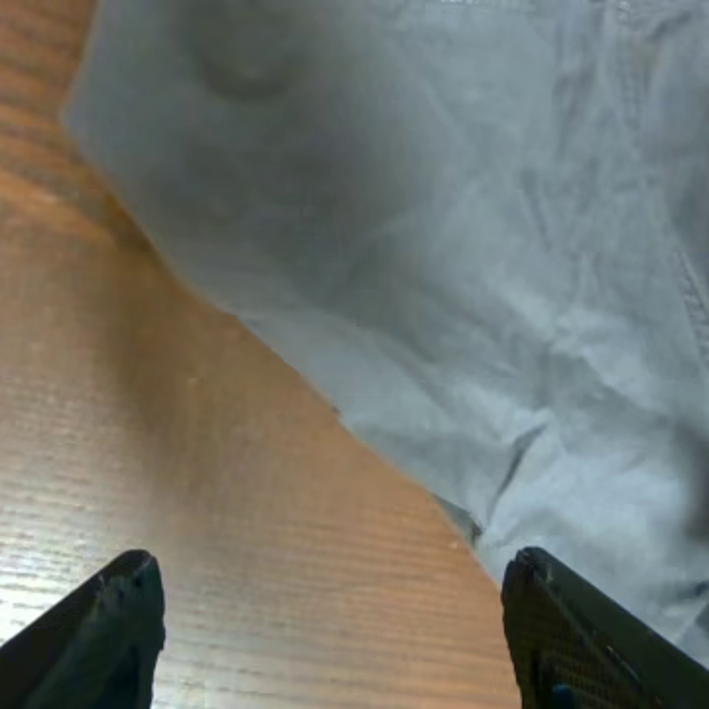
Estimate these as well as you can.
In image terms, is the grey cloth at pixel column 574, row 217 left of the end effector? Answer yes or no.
no
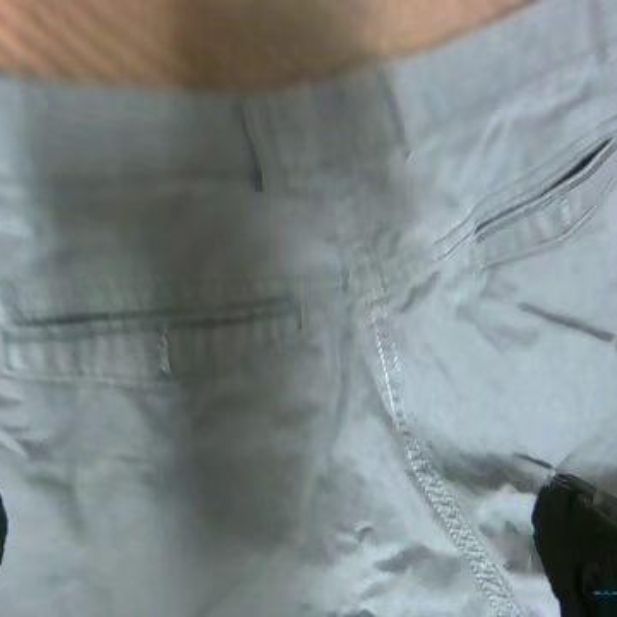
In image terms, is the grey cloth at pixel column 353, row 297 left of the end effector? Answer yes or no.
no
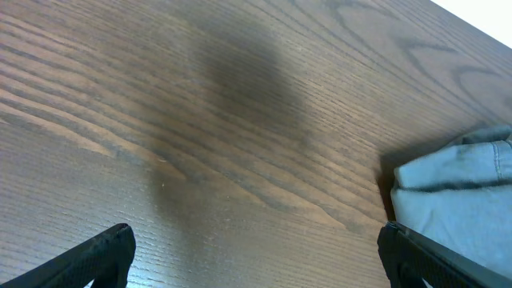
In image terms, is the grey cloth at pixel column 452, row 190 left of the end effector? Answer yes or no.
no
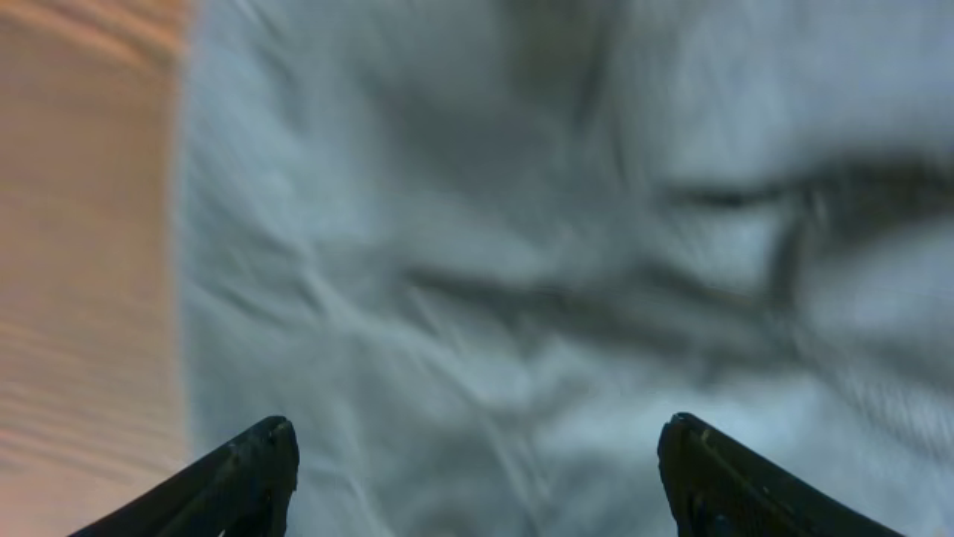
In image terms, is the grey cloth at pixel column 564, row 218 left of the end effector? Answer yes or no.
no
